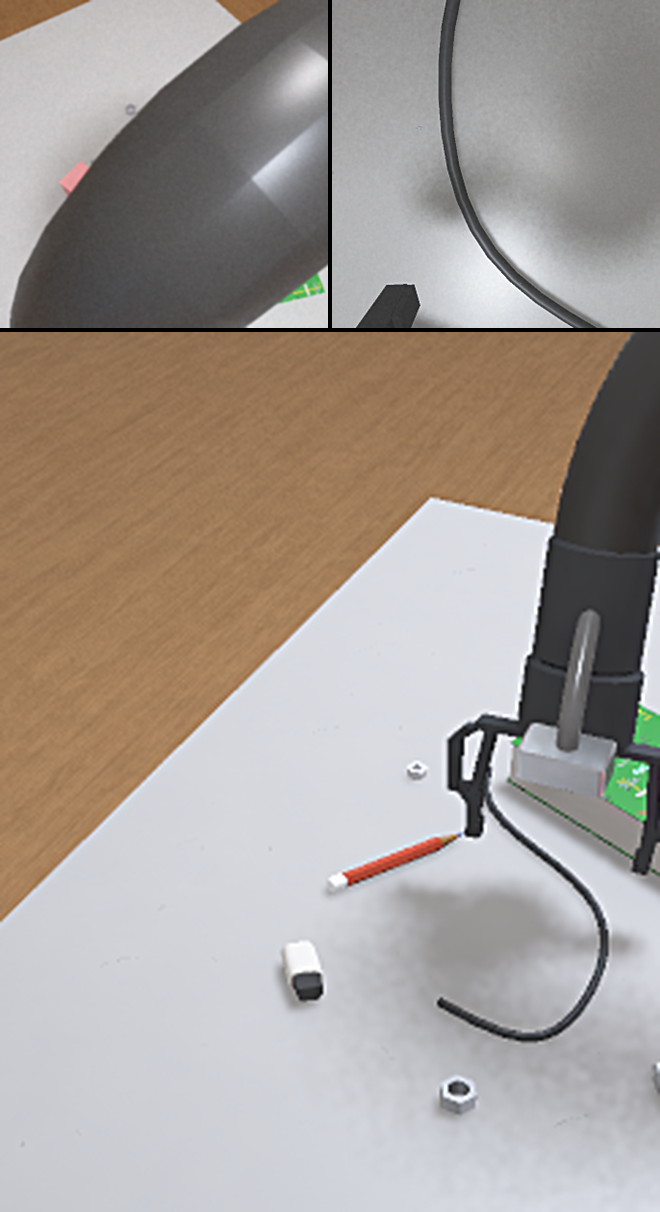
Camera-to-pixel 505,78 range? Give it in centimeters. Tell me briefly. The camera is separated from pixel 505,78 by 13.4cm.
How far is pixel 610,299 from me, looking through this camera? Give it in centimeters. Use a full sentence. The distance from the camera to pixel 610,299 comes out to 13.3cm.
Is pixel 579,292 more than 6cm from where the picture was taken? Yes.
